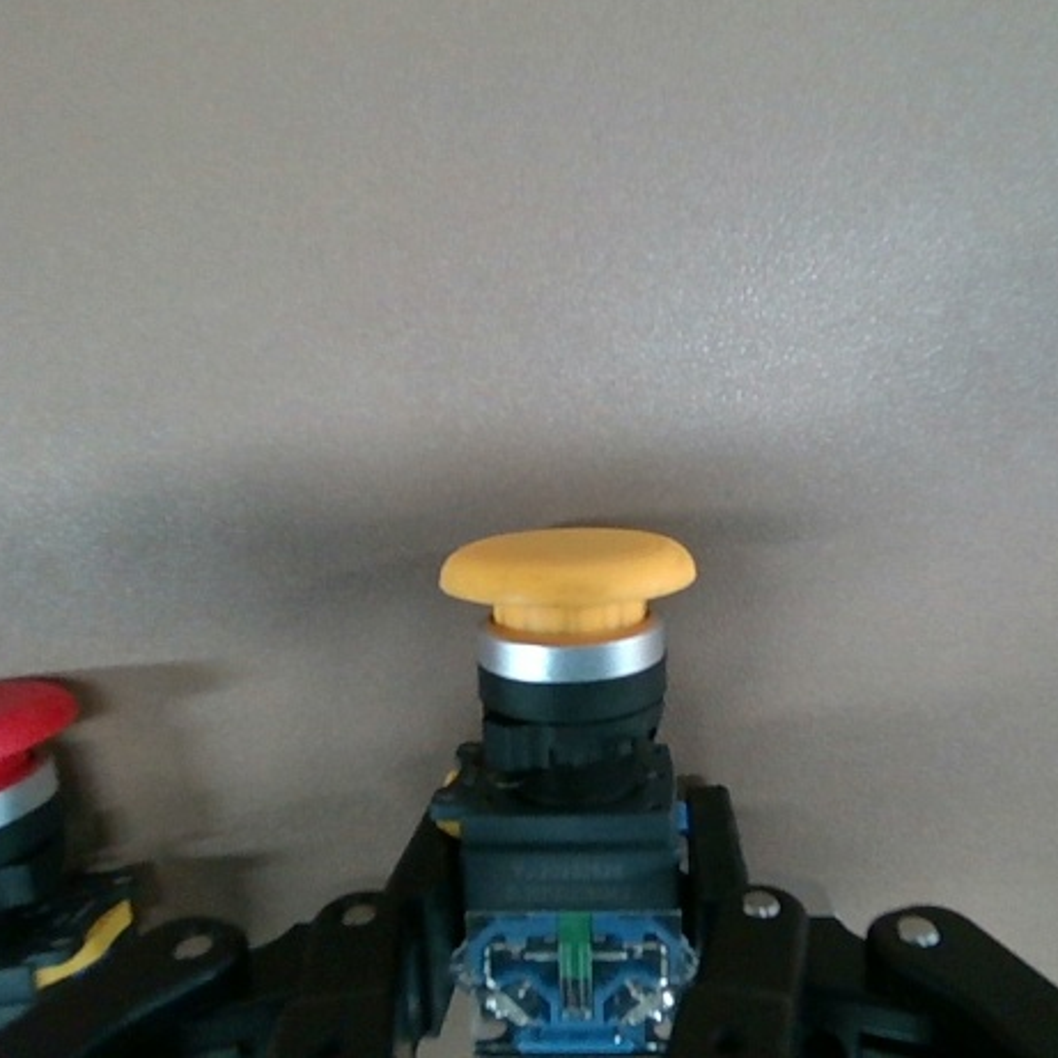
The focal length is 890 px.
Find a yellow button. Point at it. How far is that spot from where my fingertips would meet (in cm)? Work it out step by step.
Where the fingertips would meet: pixel (579, 834), depth ≈ 16.4 cm
Yellow button: pixel (574, 581), depth ≈ 13.0 cm
Ahead = object depth - fingertip depth = 13.0 - 16.4 = -3.4 cm
Right of the fingertips ≈ 0.2 cm
Down from the fingertips ≈ -4.9 cm
Straight-line distance = √(ahead² + right² + down²) = √((-3.4)² + 0.2² + (-4.9)²) = 6.0 cm
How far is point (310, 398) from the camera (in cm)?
15.5
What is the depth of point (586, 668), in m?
0.130
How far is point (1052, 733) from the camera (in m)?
0.162
